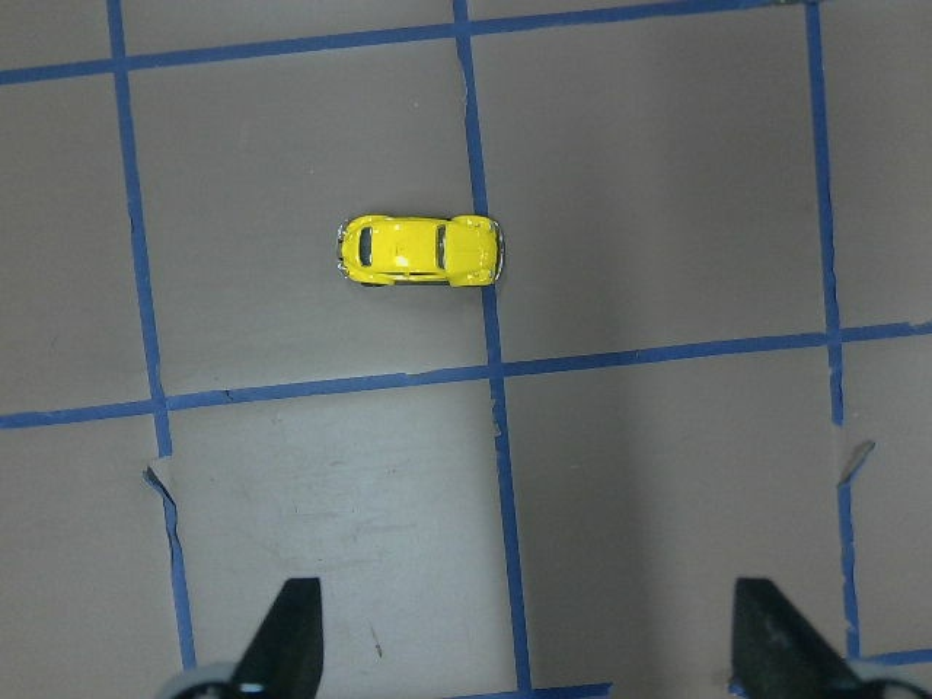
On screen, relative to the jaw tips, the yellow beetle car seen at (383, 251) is higher.
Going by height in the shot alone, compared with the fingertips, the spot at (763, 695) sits lower.
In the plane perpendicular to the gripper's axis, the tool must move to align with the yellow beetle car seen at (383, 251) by 7.0 cm to the left and 9.4 cm up.
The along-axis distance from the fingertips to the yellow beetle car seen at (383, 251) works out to 30.2 cm.
